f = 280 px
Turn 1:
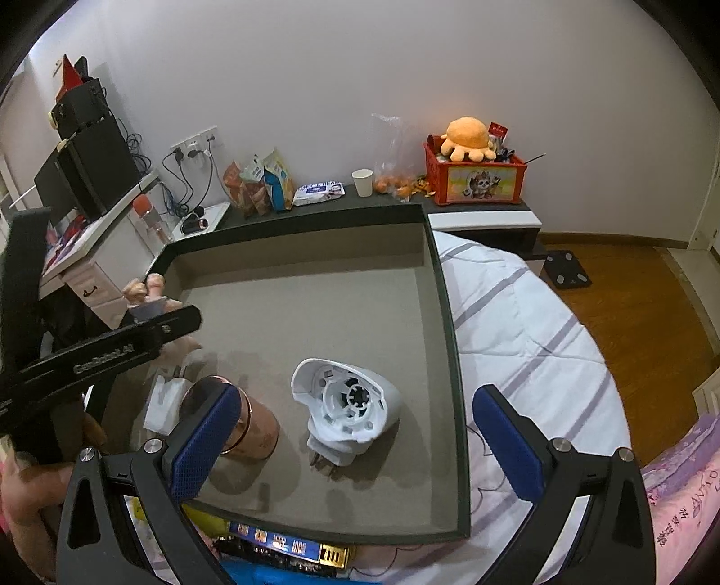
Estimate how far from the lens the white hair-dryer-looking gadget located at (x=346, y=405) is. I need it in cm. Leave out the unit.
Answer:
14.9
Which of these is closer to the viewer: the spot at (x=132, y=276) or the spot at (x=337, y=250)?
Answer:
spot at (x=337, y=250)
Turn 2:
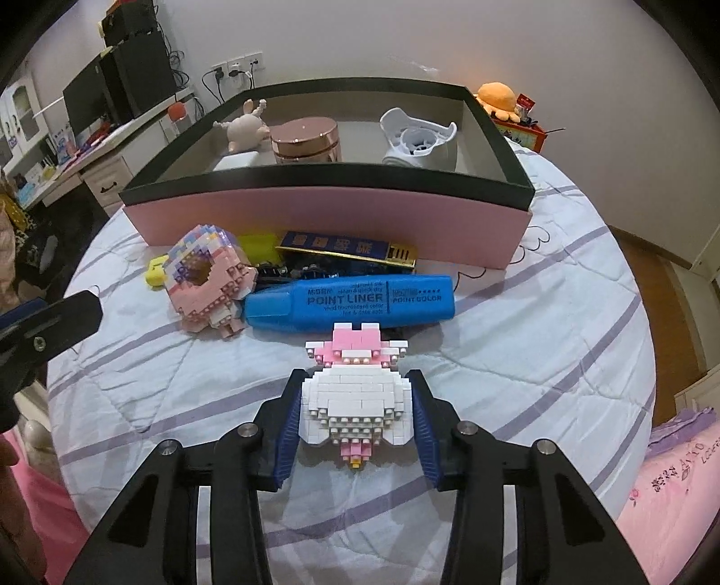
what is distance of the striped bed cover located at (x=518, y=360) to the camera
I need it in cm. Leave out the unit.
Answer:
12.3
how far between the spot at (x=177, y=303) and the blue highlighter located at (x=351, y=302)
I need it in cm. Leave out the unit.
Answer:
9.7
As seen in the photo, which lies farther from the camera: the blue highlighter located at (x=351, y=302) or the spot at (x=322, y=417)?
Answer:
blue highlighter located at (x=351, y=302)
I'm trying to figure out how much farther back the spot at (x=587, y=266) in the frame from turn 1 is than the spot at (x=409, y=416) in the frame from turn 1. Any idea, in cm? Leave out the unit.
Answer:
91.8
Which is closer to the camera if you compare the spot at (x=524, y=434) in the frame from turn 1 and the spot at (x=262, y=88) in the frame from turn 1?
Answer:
spot at (x=524, y=434) in the frame from turn 1
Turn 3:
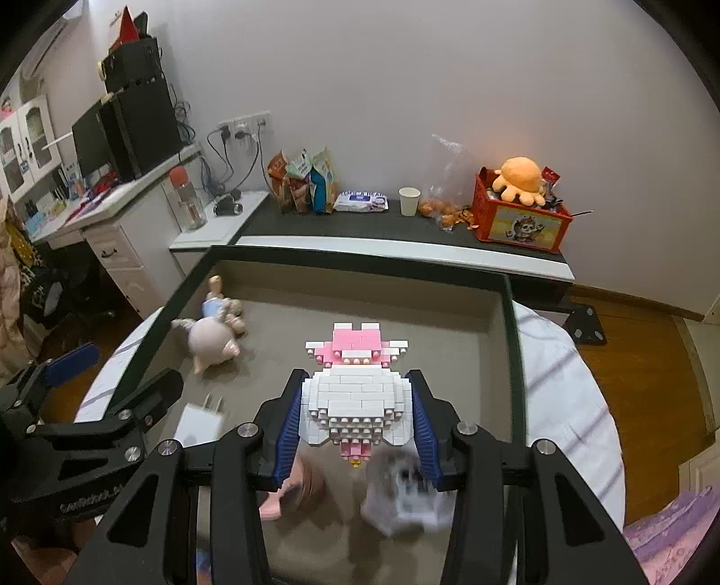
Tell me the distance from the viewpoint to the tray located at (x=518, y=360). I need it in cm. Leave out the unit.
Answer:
16.1
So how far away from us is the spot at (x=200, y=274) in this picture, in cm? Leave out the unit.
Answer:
24.2
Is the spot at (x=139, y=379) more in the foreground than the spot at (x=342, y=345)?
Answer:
no
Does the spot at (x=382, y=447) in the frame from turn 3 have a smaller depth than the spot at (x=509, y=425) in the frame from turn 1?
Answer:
no
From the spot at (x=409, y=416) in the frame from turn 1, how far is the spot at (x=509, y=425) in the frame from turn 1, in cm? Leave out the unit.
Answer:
10.1
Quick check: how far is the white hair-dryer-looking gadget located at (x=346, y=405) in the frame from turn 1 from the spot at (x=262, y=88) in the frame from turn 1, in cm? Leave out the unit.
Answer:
106.4
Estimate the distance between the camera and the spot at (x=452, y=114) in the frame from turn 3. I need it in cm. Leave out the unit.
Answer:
72.9
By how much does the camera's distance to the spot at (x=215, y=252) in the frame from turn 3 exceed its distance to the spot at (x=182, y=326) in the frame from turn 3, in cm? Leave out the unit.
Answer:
4.3
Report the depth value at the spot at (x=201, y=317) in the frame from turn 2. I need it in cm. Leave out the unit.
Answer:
13.5
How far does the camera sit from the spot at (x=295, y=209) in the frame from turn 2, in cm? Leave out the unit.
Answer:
14.6
